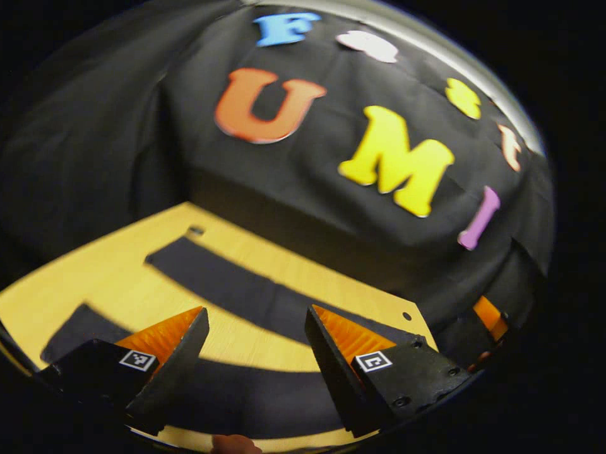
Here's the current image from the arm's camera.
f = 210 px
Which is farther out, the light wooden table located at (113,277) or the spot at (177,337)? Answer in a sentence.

The light wooden table located at (113,277) lies farther out.

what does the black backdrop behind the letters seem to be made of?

fabric or similar soft sheeting

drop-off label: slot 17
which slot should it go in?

slot 17

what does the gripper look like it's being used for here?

maybe handling or arranging colorful letters

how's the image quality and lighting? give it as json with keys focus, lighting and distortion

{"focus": "somewhat soft", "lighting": "dim with dark edges", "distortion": "strong fisheye"}

